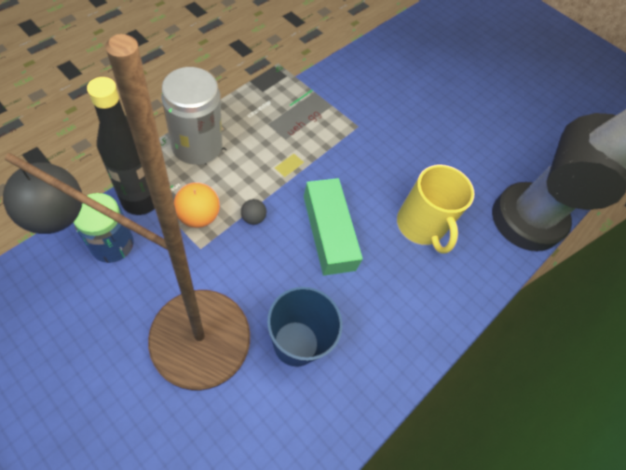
<question>Find the distance between the cup near (304,325) and the block near (332,227). Use cm.</question>
<answer>14.8 cm or so.</answer>
<question>Quick one: depth of the cup near (304,325), in cm?</question>
<answer>It's roughly 63.4 cm from the lens.</answer>
<question>what is distance of the jar near (193,115) to the camera
Use cm.</question>
<answer>Approximately 63.6 cm.</answer>
<question>which is nearer, pixel (334,308) or the block near (332,227)</question>
<answer>Pretty sure it's pixel (334,308).</answer>
<question>Give me the depth of the ball near (253,212). Use cm.</question>
<answer>I'd estimate 67.0 cm.</answer>
